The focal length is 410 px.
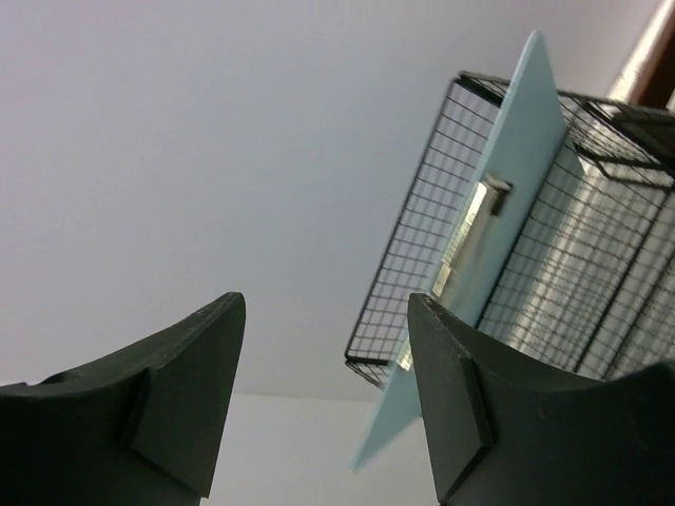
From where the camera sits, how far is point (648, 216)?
386 millimetres

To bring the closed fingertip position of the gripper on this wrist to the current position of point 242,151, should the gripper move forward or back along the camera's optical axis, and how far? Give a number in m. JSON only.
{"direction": "forward", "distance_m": 0.181}

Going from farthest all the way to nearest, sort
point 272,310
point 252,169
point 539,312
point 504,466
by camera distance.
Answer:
point 539,312, point 272,310, point 252,169, point 504,466

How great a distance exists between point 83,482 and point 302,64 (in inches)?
12.45

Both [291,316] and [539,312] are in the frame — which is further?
[539,312]

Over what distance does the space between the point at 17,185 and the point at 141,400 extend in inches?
11.65

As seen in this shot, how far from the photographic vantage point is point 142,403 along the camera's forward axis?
7.6cm

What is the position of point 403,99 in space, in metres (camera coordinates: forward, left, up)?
(0.363, -0.056, 0.140)

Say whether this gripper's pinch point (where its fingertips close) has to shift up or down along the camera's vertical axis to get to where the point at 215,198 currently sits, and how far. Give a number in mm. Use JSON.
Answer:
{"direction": "up", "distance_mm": 65}

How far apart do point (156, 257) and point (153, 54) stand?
15.4 centimetres

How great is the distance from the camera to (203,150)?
0.319 metres

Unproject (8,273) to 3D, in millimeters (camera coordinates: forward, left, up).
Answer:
(307, 250, -12)

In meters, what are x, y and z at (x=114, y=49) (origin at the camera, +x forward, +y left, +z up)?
(0.275, 0.152, 0.141)

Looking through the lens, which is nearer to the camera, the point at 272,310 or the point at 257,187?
the point at 257,187

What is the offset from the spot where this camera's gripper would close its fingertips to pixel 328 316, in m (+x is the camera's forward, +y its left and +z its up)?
(0.286, 0.007, -0.046)

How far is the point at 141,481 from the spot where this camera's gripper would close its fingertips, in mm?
83

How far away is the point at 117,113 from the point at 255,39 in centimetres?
11.3

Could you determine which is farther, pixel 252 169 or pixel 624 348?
pixel 624 348

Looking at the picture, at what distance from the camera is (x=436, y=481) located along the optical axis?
112mm

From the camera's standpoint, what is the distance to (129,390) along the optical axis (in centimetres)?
7.2

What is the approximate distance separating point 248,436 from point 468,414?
0.353 metres

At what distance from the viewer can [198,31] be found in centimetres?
28.6

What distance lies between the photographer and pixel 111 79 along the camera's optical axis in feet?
0.922

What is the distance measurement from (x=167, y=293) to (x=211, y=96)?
169mm

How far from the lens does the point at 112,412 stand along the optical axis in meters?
0.067

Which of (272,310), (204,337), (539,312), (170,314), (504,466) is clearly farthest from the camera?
(539,312)

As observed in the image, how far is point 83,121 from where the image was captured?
11.24 inches
